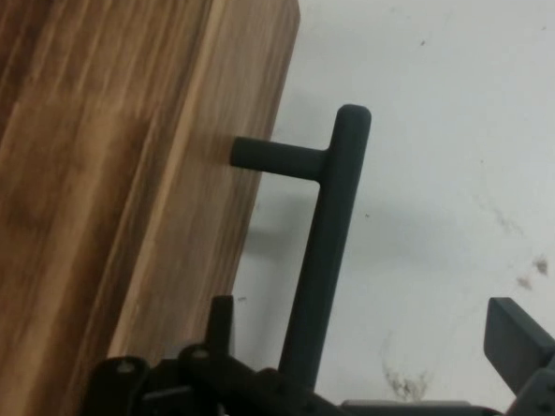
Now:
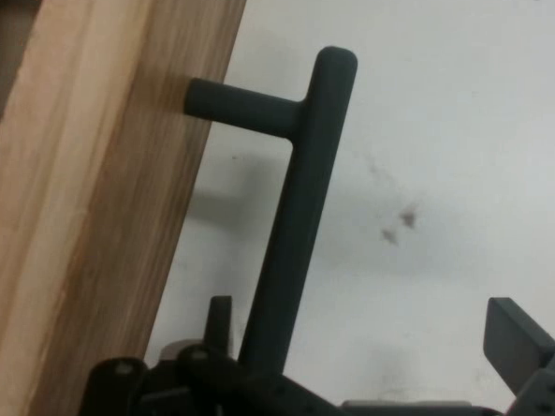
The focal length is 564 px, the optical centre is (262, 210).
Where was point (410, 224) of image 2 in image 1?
[543, 271]
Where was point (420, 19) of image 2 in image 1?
[536, 79]
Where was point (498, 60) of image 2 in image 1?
out of view
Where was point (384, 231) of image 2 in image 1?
[518, 279]
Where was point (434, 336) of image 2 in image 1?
out of view
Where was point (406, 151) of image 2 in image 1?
[533, 202]
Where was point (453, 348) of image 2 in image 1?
out of view
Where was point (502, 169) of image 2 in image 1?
out of view
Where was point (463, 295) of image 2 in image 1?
out of view
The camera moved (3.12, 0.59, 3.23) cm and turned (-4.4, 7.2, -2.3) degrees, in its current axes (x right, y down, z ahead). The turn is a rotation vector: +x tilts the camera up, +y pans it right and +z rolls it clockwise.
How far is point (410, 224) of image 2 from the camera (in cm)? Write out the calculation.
Same point in image 1: (543, 271)
Lens distortion: small
Without the rotation = (543, 271) rotated by (4.4, -7.2, 2.3) degrees = (456, 235)
Disparity in x = 456 − 410 = 46 px
Pixels from centre = 456 − 262 = 194 px
Depth = (focal length × move right − pixels from centre × move ahead) ÷ disparity = (564 × 3.12 − 194 × 3.23) ÷ 46 = (1759.68 − 626.62) ÷ 46 = 1133.06 ÷ 46 = 24.6 cm
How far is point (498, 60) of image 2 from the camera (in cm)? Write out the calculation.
Same point in image 1: out of view, so can't triangulate
Depth ≈ 26.7 cm
